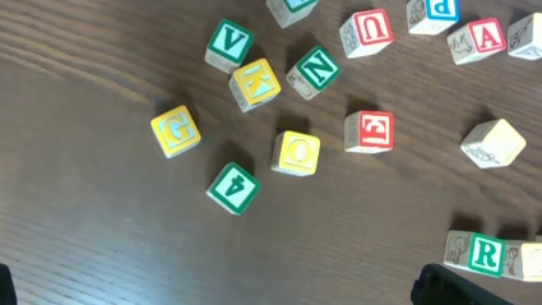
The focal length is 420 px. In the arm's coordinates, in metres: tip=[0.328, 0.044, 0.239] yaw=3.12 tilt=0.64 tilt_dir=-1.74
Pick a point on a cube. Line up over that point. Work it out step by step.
Cube: pixel (492, 146)
Where the gripper would land: (173, 236)
Offset right in the picture ≈ 0.262 m
Offset up in the picture ≈ 0.077 m
Picture right, in the arm's axes = (cos(yaw), sin(yaw)) = (cos(3.12), sin(3.12)) = (-1.000, 0.022)
Picture up, in the arm's axes = (-sin(yaw), cos(yaw)) = (-0.022, -1.000)
Move = offset right × picture right + offset up × picture up = 0.262 × (-1.000, 0.022) + 0.077 × (-0.022, -1.000) = (-0.264, -0.071) m
New position = tip + move = (0.328, 0.044) + (-0.264, -0.071) = (0.064, -0.027) m
Distance to move = √((-0.264)² + (-0.071)²) = 0.273 m
Lined up before moving (within 0.02 m)? 0.273 ≥ 0.02, so no
